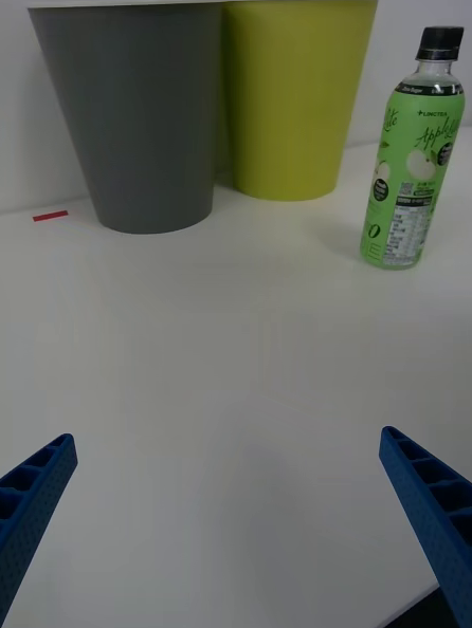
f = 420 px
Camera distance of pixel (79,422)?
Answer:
0.271 meters
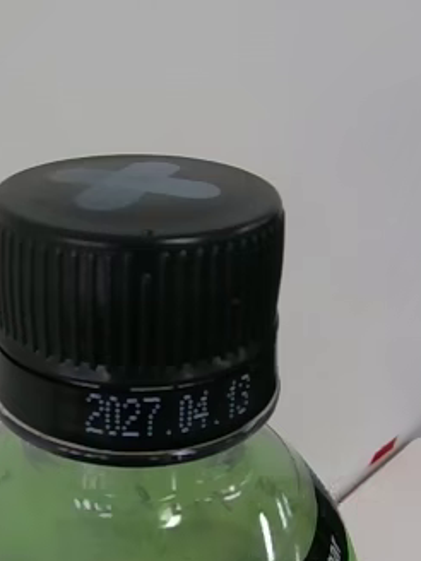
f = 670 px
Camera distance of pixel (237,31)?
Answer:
0.282 meters
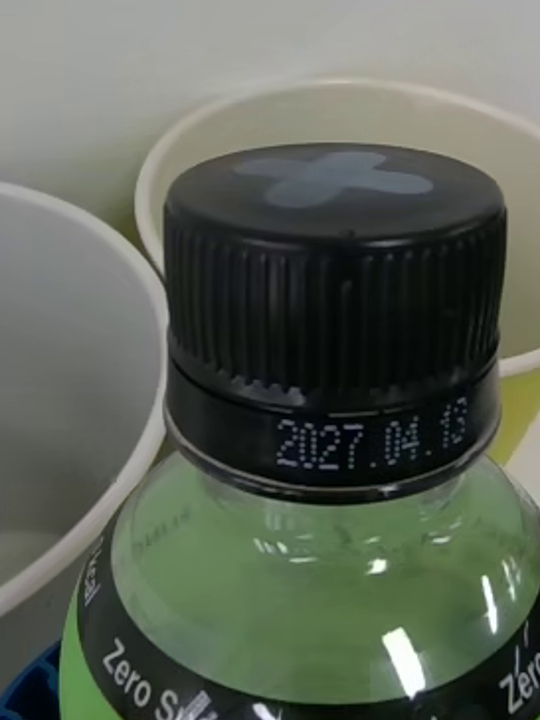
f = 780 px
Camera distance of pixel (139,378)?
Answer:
0.306 meters
